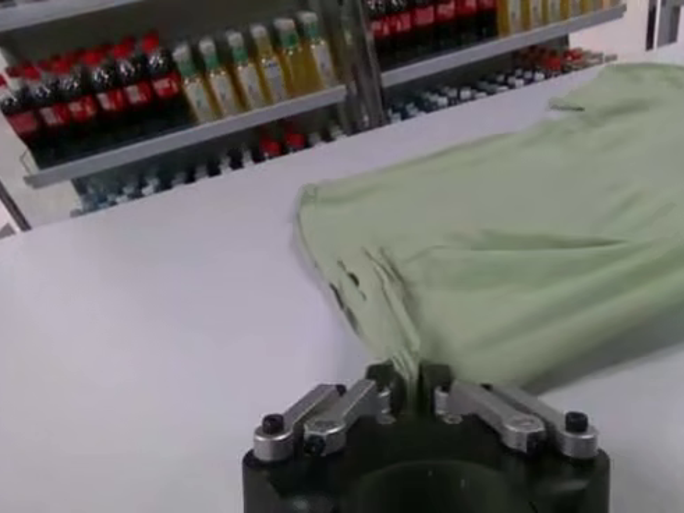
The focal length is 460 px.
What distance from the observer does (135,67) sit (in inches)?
43.24

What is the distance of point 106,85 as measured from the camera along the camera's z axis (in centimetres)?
110.3

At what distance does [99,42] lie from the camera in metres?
1.15

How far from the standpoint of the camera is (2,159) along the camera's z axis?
4.176 feet
